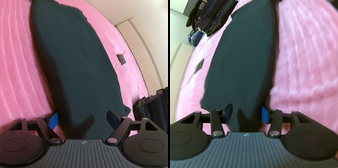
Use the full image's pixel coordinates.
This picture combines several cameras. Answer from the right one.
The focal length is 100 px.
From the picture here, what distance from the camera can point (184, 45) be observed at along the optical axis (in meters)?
1.454

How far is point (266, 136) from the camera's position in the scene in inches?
2.33

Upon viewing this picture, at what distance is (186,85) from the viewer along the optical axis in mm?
854

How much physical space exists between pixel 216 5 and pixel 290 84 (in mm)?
770

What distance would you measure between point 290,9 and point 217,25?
58.8 cm

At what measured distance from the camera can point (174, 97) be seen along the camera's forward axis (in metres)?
1.275

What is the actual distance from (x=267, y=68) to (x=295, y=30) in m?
0.099

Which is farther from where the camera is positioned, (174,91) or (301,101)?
(174,91)

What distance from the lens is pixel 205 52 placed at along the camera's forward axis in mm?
624

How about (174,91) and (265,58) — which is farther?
(174,91)

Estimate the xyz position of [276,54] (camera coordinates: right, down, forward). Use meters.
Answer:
(0.043, -0.055, 0.170)

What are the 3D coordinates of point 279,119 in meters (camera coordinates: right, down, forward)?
(0.024, 0.033, 0.082)

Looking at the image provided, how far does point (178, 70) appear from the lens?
1379mm

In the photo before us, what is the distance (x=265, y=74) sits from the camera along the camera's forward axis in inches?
6.33

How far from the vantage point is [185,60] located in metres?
1.487

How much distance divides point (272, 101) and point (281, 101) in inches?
0.65

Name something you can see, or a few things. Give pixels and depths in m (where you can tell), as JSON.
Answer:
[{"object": "dark green garment", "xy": [243, 64]}, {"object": "pink fleece blanket", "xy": [306, 58], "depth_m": 0.129}]

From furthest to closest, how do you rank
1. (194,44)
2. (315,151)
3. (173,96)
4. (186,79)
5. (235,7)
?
(194,44)
(173,96)
(186,79)
(235,7)
(315,151)
